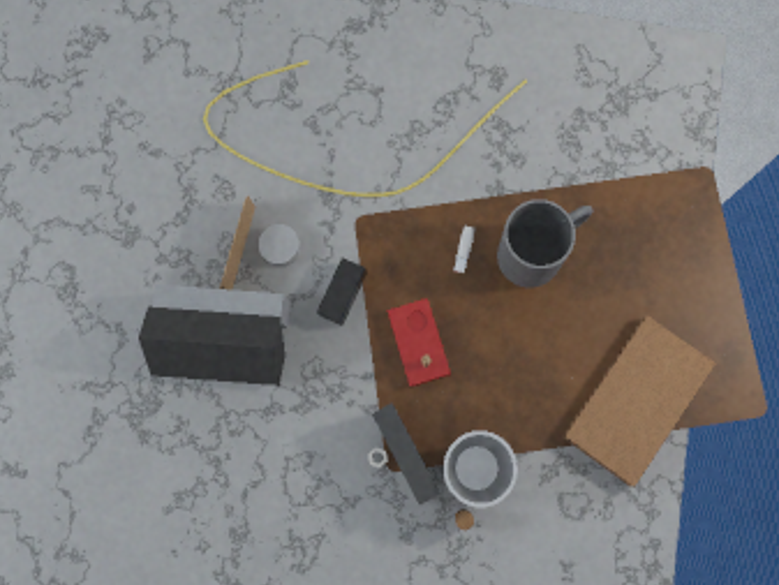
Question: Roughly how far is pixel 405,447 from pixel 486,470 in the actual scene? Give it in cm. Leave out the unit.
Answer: 11.2

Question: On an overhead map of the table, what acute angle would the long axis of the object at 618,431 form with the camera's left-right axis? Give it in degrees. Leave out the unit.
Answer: 53

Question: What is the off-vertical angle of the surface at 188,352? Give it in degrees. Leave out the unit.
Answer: 30

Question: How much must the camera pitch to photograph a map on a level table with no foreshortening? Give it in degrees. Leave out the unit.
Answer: 10

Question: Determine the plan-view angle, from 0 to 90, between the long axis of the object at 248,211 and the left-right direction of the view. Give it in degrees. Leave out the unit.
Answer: 77

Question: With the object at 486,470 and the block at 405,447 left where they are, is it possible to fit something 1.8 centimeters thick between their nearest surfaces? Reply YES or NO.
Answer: NO.

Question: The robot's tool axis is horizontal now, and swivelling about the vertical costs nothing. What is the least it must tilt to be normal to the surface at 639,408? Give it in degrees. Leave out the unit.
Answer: 90

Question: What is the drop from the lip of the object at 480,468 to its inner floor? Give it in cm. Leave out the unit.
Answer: 7.8

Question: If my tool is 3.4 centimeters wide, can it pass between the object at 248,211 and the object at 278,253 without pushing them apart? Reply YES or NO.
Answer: NO.

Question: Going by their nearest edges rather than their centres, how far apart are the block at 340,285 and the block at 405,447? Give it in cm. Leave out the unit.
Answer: 10.6

